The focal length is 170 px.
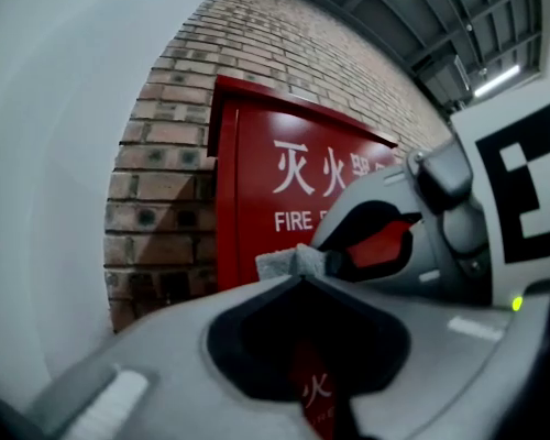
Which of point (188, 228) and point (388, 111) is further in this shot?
point (388, 111)

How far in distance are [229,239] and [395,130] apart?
3.516ft

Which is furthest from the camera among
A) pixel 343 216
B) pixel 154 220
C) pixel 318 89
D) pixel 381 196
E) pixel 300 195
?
pixel 318 89

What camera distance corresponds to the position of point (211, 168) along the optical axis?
1.086 ft

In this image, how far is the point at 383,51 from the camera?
127.5 cm

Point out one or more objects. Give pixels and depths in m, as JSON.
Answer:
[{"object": "brick wall", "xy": [162, 168], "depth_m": 0.294}]

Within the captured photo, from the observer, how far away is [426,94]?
1707 millimetres

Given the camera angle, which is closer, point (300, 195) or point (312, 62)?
point (300, 195)

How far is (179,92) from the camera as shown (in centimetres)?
31.6

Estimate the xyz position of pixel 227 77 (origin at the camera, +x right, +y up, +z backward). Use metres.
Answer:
(-0.057, 0.150, -0.139)

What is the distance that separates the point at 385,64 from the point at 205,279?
2.30 meters

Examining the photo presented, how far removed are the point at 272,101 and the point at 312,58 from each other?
72.5 centimetres

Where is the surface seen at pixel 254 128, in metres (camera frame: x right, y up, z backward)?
(-0.023, 0.096, -0.159)

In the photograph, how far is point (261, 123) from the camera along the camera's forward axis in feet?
0.53

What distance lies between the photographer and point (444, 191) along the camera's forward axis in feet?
0.17

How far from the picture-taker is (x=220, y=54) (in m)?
0.37

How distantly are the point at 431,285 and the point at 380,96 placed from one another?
120.2 cm

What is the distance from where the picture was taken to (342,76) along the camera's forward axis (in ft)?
1.98
